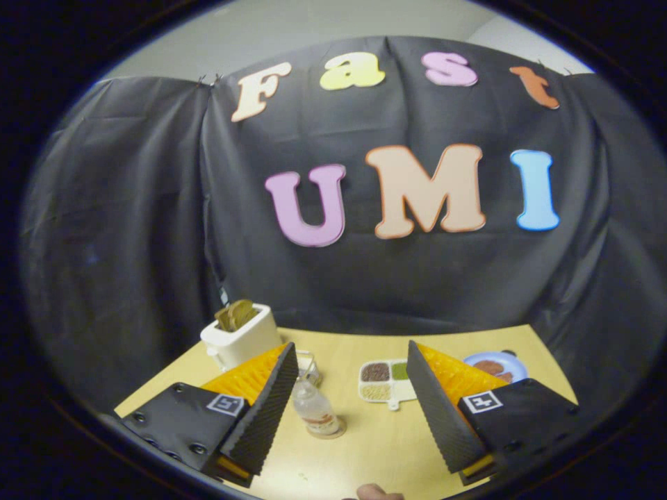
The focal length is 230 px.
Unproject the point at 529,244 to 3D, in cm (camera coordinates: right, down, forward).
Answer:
(58.6, -2.6, 50.3)

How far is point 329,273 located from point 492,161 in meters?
0.680

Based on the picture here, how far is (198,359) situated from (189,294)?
18.00 inches

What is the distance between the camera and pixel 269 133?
745 mm

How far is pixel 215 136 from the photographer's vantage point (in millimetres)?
849

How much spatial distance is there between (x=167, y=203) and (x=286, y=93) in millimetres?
718

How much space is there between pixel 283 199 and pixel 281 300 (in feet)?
1.518

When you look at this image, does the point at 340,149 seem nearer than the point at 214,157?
Yes

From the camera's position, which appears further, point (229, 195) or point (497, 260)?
point (229, 195)

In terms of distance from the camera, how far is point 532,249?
500 mm

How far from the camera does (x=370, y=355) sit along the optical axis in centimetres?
52.2

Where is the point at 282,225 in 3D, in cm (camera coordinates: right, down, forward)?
(-18.8, -10.4, 81.6)

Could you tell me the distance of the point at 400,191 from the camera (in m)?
0.627

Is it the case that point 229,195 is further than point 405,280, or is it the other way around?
point 229,195

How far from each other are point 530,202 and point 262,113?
3.355ft

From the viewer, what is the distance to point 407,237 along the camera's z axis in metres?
0.656

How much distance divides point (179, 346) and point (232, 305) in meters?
0.666

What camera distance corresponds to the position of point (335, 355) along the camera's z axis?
1.774 feet

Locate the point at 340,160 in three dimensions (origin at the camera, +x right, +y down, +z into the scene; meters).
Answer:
(0.017, -0.326, 0.670)

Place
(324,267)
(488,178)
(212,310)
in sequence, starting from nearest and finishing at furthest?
(488,178), (324,267), (212,310)

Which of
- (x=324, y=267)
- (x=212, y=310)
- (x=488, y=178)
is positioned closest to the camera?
(x=488, y=178)

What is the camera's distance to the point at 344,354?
1.773 ft

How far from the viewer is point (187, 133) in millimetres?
791
